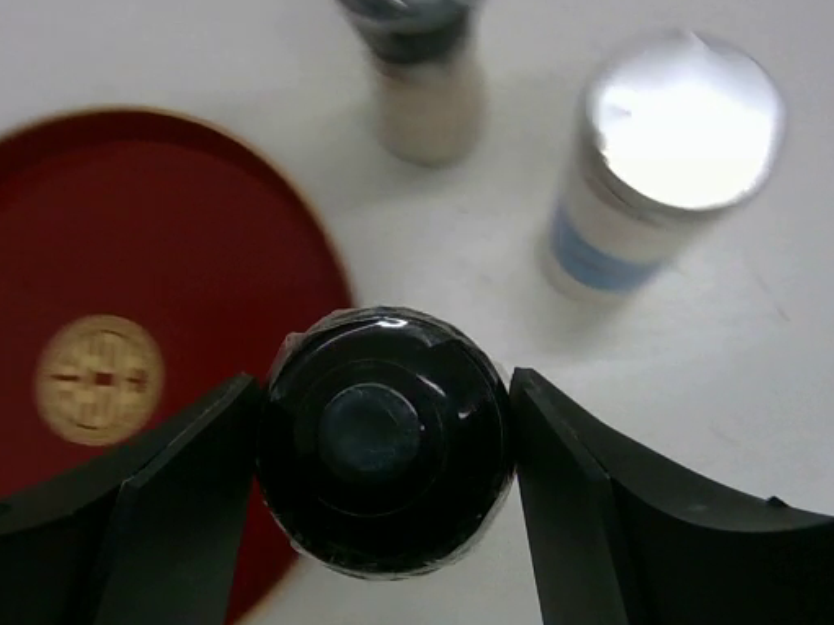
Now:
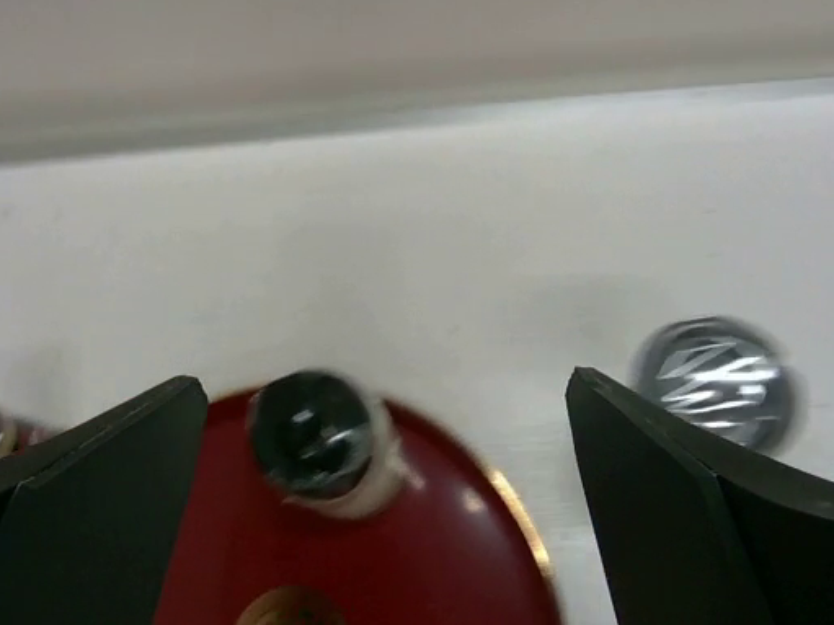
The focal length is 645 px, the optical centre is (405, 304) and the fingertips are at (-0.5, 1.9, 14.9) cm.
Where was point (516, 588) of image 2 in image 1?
[301, 248]
